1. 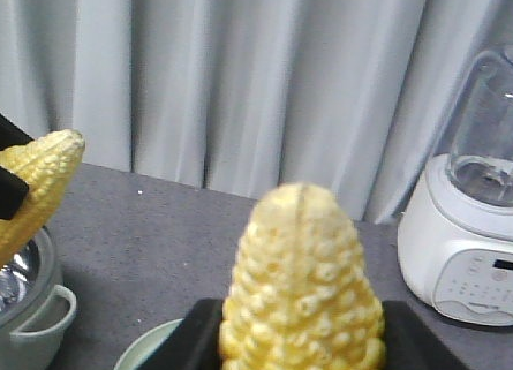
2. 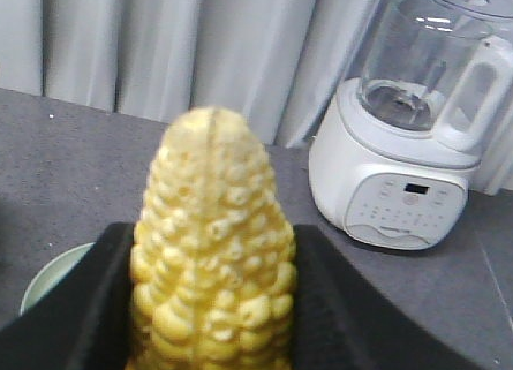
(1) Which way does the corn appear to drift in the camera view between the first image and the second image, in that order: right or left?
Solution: Left.
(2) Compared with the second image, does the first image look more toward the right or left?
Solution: Left.
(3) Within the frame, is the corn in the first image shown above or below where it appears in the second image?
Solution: Below.
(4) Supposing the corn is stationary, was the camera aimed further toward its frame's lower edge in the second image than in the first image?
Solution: Yes.
